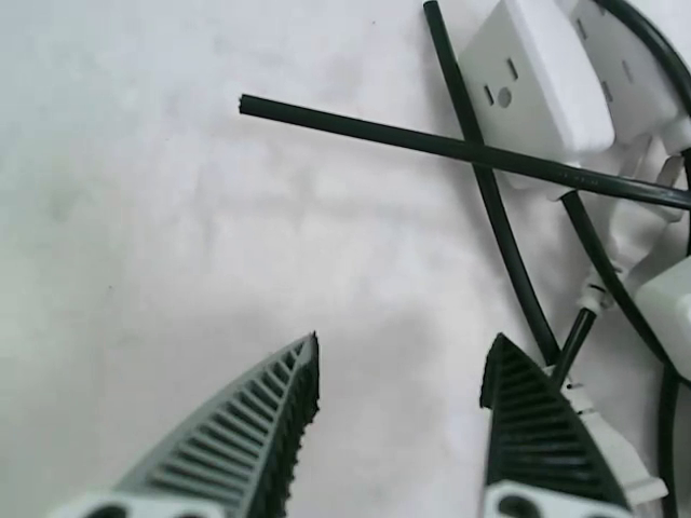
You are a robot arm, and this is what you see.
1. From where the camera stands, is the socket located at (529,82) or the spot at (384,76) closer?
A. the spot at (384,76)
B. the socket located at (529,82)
B. the socket located at (529,82)
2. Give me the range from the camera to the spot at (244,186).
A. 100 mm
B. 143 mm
B. 143 mm
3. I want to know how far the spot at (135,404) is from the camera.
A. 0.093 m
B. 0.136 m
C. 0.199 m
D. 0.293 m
B. 0.136 m
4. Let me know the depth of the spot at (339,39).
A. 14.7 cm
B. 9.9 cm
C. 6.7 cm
A. 14.7 cm
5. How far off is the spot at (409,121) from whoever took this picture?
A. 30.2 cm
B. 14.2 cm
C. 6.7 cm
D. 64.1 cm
B. 14.2 cm
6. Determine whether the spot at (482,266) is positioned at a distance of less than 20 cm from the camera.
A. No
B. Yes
B. Yes
